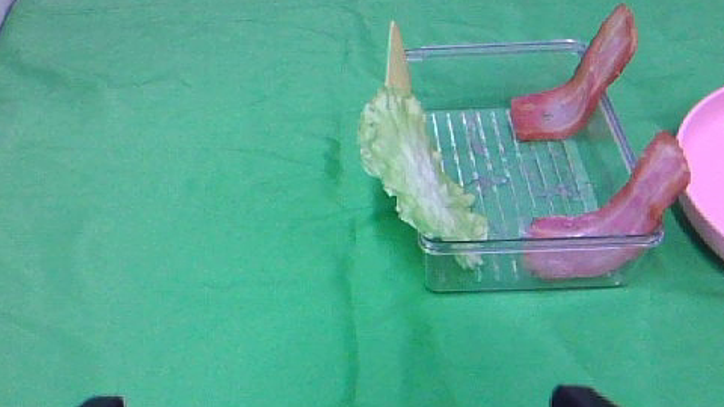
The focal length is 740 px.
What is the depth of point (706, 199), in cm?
48.1
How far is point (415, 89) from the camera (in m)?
0.56
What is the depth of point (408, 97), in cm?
46.4
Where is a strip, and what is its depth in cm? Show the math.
Position in the image: (555, 113)
Edge pixels: (518, 138), (636, 34)
Apparent size = √((636 − 518)² + (138 − 34)²) = 157 px
Real size ≈ 10.5 cm
Depth = focal length × real size ÷ apparent size = 740 × 10.5 ÷ 157 = 49.5 cm
